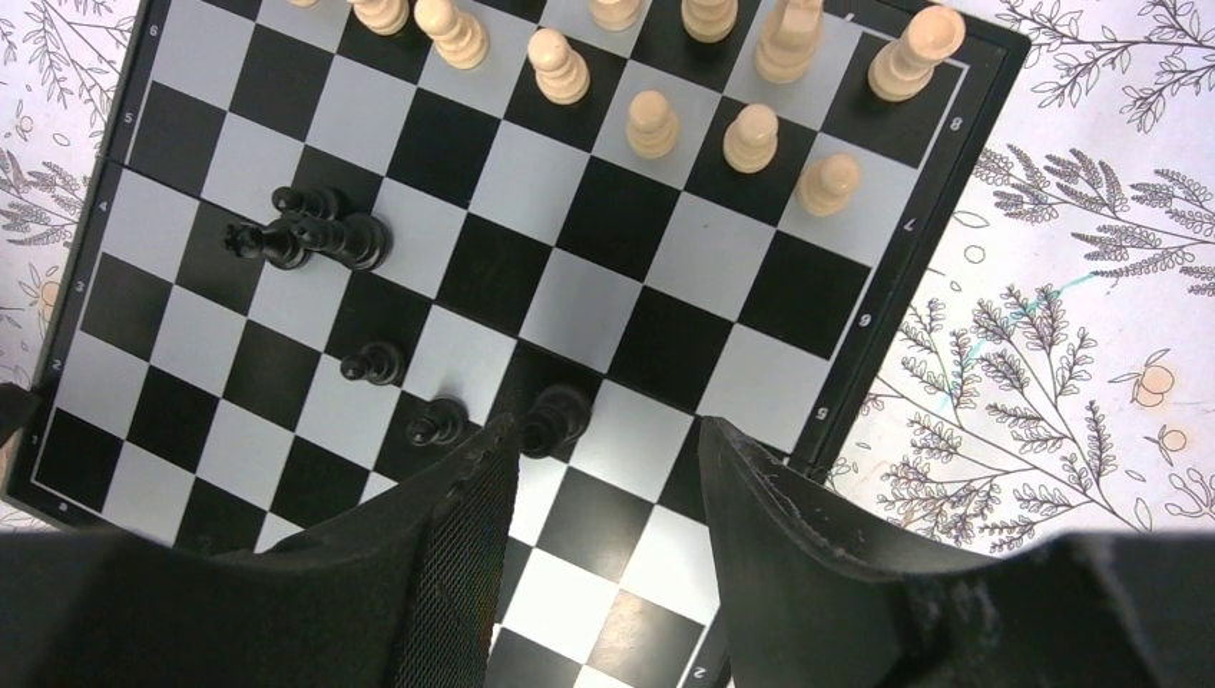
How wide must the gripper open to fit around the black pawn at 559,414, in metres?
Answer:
Approx. 0.018 m
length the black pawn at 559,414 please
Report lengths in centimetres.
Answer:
Approx. 2.5 cm
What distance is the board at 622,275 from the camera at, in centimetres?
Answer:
Approx. 20.0 cm
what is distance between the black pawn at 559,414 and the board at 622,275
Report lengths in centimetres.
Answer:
Approx. 4.9 cm
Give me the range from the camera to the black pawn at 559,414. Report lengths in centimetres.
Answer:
Approx. 20.0 cm
